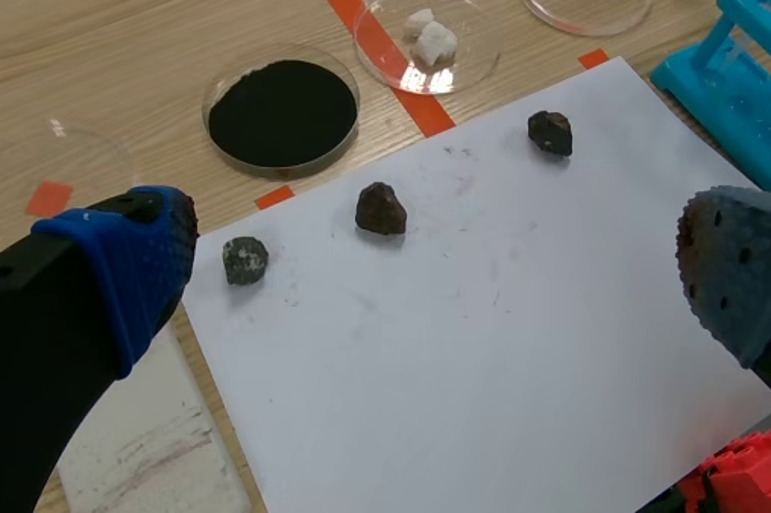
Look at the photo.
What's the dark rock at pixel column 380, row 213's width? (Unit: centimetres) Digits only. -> 2.4
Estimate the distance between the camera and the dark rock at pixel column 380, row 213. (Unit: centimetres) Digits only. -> 30.0
